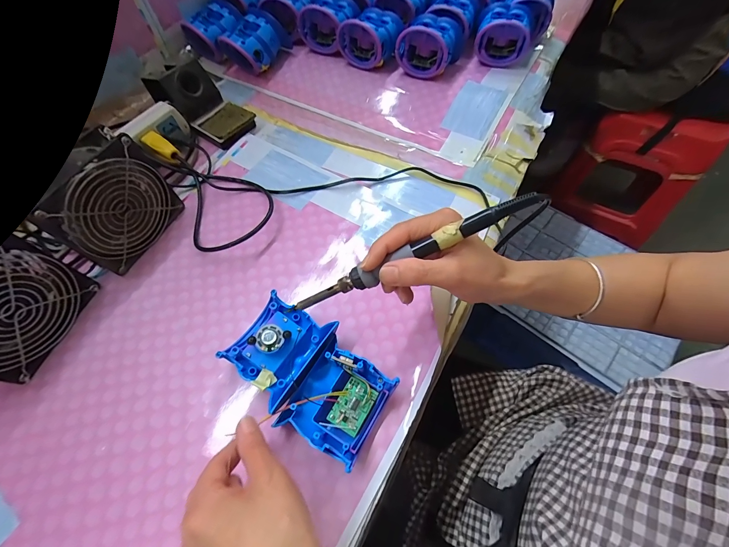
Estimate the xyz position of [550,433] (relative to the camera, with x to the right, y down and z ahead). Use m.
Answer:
(0.215, 0.185, 0.367)

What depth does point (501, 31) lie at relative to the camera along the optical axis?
488 millimetres

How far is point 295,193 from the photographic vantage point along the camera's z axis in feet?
1.424

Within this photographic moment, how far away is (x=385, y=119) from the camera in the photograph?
19.15 inches

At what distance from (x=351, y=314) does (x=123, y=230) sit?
0.277 metres

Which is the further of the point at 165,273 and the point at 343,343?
the point at 165,273

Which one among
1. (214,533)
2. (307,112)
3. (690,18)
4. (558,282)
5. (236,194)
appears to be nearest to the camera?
(214,533)

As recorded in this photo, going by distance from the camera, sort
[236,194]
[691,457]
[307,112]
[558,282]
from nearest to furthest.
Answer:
1. [691,457]
2. [558,282]
3. [236,194]
4. [307,112]

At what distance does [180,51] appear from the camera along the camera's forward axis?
0.572 metres

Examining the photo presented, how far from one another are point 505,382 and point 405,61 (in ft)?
1.684

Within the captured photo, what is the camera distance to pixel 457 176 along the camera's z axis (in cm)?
43.3

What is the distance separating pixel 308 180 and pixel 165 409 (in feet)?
1.039

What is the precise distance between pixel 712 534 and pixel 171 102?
658 mm

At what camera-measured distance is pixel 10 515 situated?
0.905 feet

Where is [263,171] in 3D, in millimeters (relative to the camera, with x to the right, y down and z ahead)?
(-144, -144, 452)

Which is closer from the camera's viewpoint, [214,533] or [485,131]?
[214,533]

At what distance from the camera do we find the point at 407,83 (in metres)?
0.516

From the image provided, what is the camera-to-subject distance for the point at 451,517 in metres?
0.391

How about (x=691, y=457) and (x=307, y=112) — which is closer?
(x=691, y=457)

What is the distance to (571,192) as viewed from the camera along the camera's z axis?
1.060 metres

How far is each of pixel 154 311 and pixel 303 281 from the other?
17.0 cm

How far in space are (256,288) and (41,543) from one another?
0.895 ft

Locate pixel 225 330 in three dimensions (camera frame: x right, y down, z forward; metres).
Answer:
(-0.153, 0.062, 0.349)
